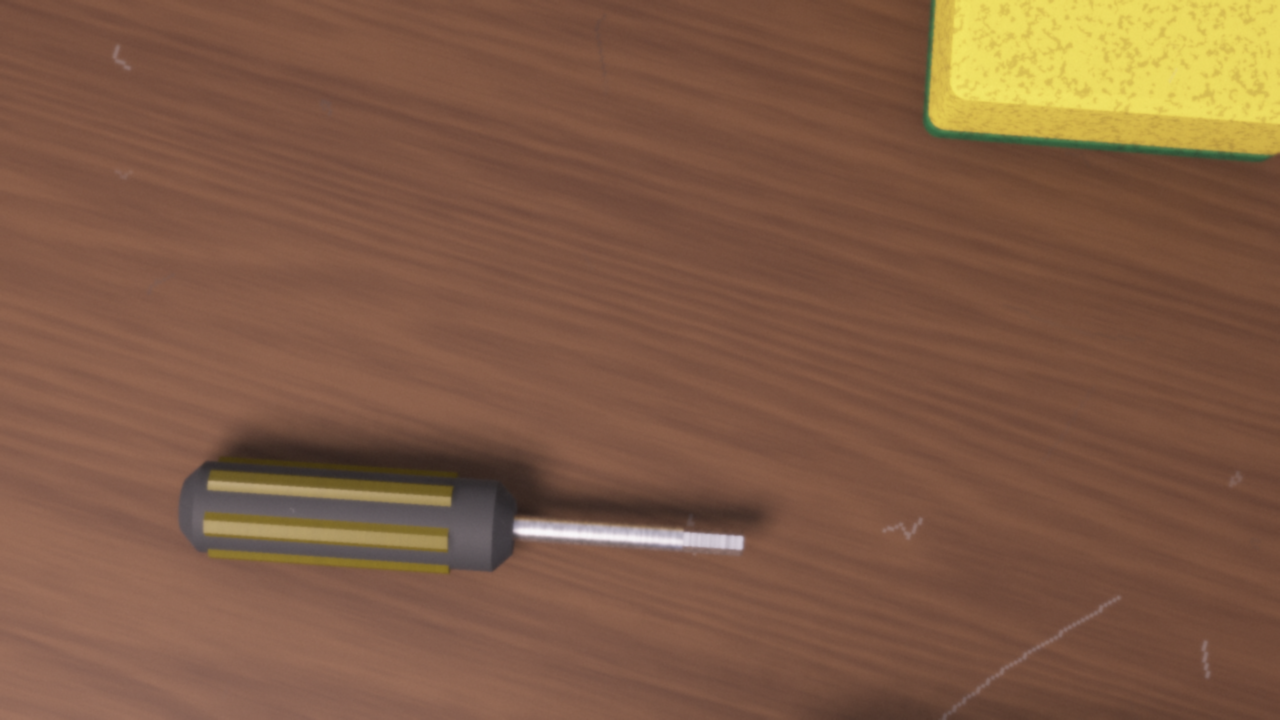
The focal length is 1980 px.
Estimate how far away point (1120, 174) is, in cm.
33.8
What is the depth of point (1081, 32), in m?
0.306
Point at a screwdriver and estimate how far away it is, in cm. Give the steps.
Position in the image: (391, 519)
Edge pixels: (179, 504), (743, 543)
Apparent size = sqrt((743 - 179)^2 + (543 - 504)^2) = 565 px
Physical size ≈ 9.1 cm
Depth = focal length * physical size / apparent size = 1980 * 9.1 / 565 = 31.9 cm
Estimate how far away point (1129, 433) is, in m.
0.334
